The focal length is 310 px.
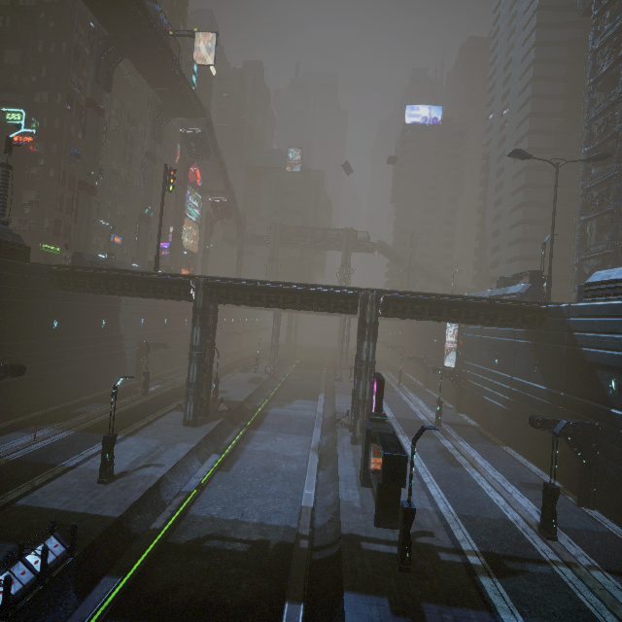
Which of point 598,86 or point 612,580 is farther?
point 598,86

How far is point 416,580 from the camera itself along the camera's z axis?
11.8 metres

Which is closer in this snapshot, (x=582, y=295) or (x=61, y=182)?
(x=582, y=295)

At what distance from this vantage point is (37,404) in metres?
25.7

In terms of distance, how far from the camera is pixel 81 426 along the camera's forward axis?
76.9ft

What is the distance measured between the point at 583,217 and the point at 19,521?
174ft

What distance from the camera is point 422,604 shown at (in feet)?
35.5

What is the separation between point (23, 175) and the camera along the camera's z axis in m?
36.5

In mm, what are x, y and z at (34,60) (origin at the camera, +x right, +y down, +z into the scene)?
(-32645, -29547, 36719)

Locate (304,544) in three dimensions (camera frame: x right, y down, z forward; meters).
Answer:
(-0.28, 10.30, 13.70)

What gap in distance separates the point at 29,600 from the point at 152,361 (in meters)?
34.5

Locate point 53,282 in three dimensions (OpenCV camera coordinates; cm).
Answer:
(-2153, -240, 2605)

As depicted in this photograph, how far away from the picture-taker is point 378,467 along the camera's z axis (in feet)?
59.7

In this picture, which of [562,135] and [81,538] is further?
[562,135]

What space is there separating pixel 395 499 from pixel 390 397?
27012 mm

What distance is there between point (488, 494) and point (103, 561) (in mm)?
19836

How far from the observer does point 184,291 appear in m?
24.8

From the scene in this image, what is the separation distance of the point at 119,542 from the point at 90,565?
1.42 m

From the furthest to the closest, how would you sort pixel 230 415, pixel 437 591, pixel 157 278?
pixel 230 415, pixel 157 278, pixel 437 591

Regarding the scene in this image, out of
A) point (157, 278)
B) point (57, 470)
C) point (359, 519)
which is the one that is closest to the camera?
point (359, 519)

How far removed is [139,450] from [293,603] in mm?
14297

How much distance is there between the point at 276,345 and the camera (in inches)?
2357

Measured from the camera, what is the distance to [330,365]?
67875 millimetres
